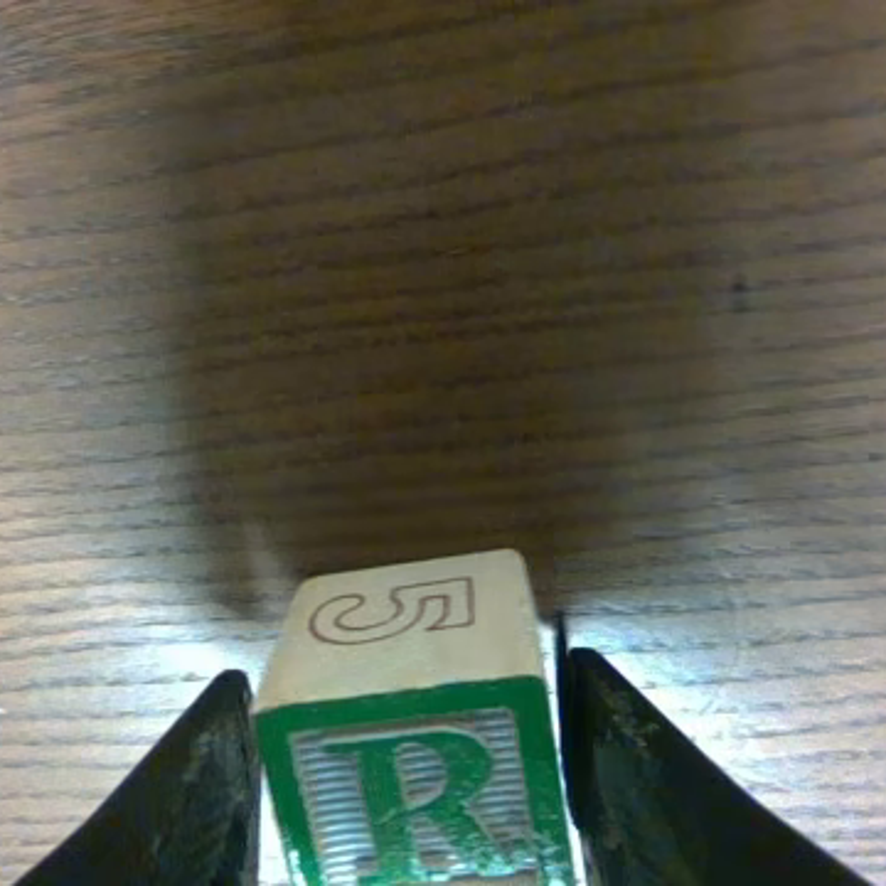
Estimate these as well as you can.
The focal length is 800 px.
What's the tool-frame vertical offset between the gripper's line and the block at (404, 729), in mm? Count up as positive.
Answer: +12
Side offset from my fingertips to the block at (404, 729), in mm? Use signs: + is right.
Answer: +2
